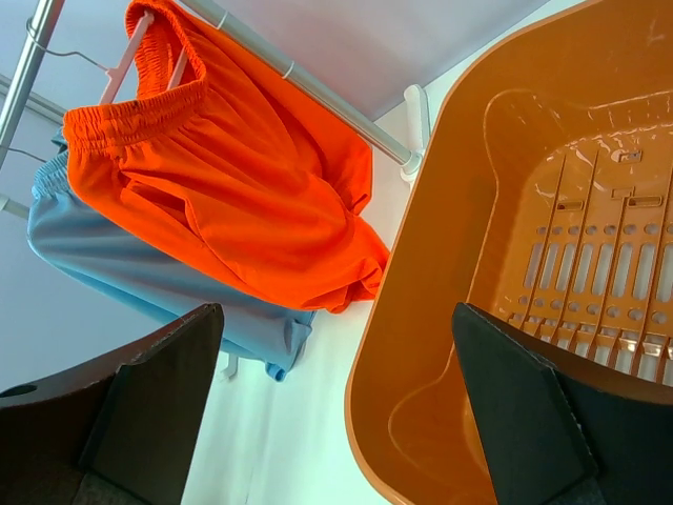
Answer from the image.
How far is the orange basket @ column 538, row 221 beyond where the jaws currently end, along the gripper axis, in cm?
about 22.4 centimetres
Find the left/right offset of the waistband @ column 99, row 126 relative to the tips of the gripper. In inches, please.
left 9.9 inches
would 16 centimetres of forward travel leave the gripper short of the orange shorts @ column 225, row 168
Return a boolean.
true
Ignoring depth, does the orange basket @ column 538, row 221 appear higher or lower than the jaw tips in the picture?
higher
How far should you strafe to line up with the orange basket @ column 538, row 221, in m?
right 0.211 metres
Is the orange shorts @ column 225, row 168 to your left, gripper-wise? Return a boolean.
true
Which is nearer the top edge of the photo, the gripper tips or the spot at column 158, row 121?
the spot at column 158, row 121
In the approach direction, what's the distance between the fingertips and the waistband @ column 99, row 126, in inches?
about 11.8 inches
